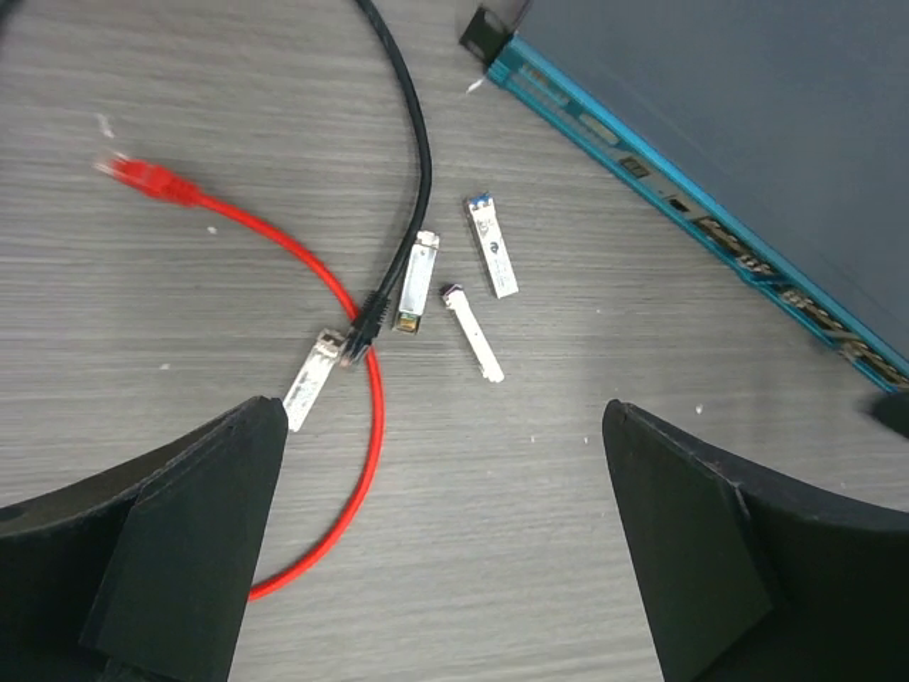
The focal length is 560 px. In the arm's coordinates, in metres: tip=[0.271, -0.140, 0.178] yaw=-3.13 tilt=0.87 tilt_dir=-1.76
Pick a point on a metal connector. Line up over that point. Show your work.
Metal connector: at (456, 299)
Where the gripper would land: (377, 369)
Offset right in the picture ≈ 0.040 m
Offset up in the picture ≈ 0.038 m
Picture right, in the arm's axes = (cos(yaw), sin(yaw)) = (cos(-3.13), sin(-3.13)) = (-1.000, -0.012)
Picture up, in the arm's axes = (-sin(yaw), cos(yaw)) = (0.012, -1.000)
Move = offset right × picture right + offset up × picture up = 0.040 × (-1.000, -0.012) + 0.038 × (0.012, -1.000) = (-0.040, -0.038) m
Goal = tip + move = (0.271, -0.140) + (-0.040, -0.038) = (0.231, -0.178) m
Length of the move = √((-0.040)² + (-0.038)²) = 0.055 m
Lined up already (within 0.02 m)? 0.055 ≥ 0.02, so no
